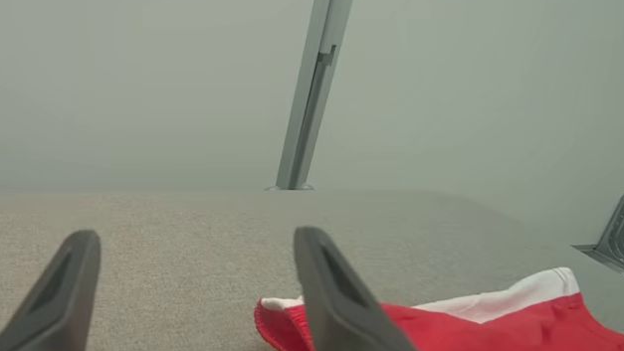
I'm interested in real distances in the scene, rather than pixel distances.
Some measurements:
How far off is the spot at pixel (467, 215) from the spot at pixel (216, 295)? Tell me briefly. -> Just about 382mm.
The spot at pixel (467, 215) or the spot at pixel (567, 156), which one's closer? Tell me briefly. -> The spot at pixel (467, 215), I think.
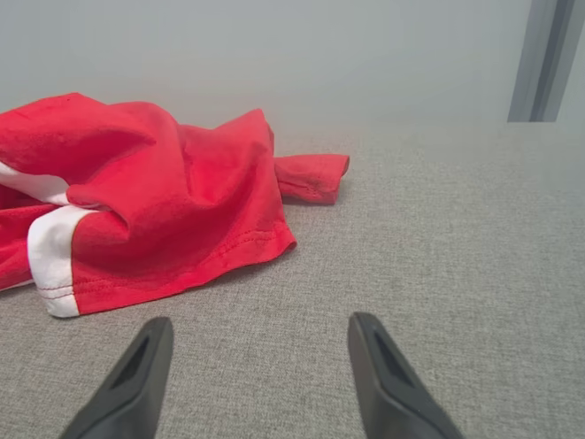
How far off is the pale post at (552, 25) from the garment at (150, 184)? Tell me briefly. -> Just about 621mm.
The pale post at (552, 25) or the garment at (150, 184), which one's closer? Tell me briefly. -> The garment, I think.
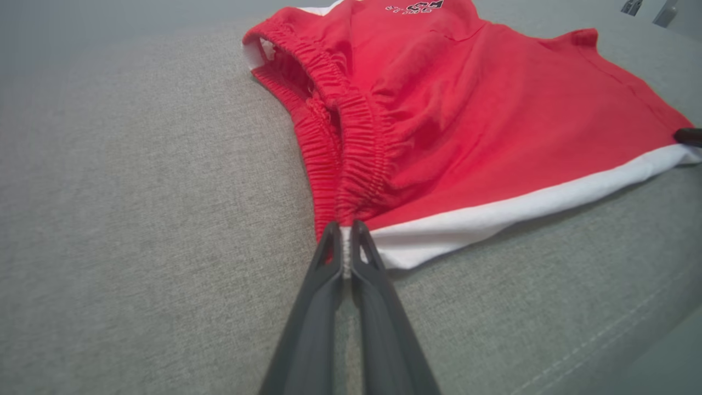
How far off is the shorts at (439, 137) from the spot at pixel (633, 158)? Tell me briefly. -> Just about 137mm.
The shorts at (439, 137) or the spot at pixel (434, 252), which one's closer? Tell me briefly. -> The spot at pixel (434, 252), I think.
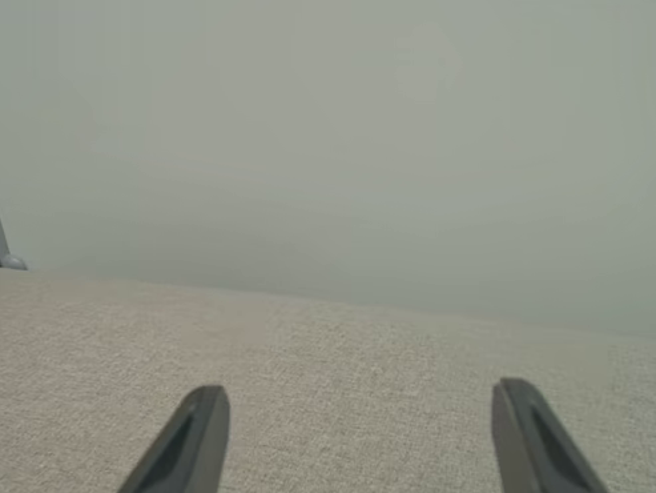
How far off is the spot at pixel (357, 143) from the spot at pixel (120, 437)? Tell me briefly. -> Just about 475mm.
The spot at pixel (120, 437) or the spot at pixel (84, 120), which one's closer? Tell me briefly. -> The spot at pixel (120, 437), I think.
